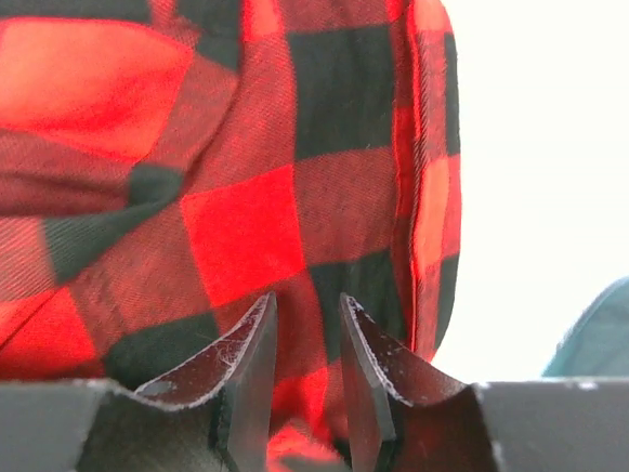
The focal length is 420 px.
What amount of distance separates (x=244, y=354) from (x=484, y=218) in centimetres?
14.4

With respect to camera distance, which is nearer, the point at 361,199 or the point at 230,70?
the point at 230,70

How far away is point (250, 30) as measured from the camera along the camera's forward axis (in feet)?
0.441

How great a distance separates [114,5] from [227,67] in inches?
1.36

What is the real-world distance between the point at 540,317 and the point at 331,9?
18.9 centimetres

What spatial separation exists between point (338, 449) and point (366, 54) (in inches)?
5.96

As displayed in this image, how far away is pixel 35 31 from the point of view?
0.365ft

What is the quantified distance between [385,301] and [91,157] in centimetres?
11.2

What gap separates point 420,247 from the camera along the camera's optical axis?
0.155m

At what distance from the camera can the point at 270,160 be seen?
142 millimetres

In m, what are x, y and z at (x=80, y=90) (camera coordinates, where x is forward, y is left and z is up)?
(0.116, 0.064, 0.040)

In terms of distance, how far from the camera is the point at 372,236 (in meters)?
0.160

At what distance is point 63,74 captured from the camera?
11.4cm

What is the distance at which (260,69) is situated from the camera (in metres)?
0.136

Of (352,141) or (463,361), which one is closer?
(352,141)

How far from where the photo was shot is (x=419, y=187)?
0.503 ft

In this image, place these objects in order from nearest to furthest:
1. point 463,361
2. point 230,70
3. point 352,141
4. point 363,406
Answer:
point 363,406 → point 230,70 → point 352,141 → point 463,361

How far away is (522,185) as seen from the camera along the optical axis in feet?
0.658

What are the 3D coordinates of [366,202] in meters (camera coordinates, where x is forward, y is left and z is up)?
(0.158, -0.019, 0.012)

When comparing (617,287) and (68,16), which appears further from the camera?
(617,287)

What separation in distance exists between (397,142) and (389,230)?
33mm

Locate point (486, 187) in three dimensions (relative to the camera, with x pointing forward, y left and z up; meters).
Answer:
(0.192, -0.078, 0.022)

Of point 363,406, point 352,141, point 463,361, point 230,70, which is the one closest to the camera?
point 363,406
